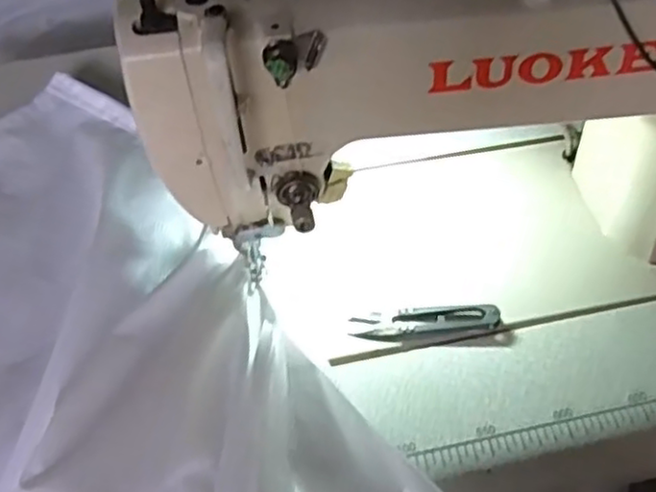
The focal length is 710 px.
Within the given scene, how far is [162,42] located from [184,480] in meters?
0.225

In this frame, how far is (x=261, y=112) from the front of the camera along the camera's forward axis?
14.45 inches

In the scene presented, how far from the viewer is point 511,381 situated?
1.483 feet

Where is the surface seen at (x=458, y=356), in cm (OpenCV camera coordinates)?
(8.8, 7.4, 46.8)

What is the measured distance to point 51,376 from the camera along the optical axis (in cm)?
45.4

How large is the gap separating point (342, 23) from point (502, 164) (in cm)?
29.1

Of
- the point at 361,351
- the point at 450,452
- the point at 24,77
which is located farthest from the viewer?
the point at 24,77

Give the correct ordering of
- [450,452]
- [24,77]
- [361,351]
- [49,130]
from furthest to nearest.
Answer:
[24,77] → [49,130] → [361,351] → [450,452]

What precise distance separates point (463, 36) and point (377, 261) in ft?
0.738

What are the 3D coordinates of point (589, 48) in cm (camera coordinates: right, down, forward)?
(13.9, -10.5, 36.3)

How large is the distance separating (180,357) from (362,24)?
228mm

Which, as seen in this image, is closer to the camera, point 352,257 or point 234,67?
point 234,67

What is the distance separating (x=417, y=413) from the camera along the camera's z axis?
17.44 inches

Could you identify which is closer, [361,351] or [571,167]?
[361,351]

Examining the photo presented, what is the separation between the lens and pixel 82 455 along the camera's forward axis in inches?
15.31

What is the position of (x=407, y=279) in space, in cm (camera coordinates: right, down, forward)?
(6.1, 2.5, 53.3)

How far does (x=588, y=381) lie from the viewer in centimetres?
44.7

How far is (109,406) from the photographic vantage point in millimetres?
418

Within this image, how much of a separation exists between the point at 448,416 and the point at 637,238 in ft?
0.657

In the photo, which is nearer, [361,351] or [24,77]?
[361,351]

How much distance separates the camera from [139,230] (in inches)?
21.41

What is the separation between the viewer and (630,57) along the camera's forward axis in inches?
14.45

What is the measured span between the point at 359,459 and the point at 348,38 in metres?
0.237
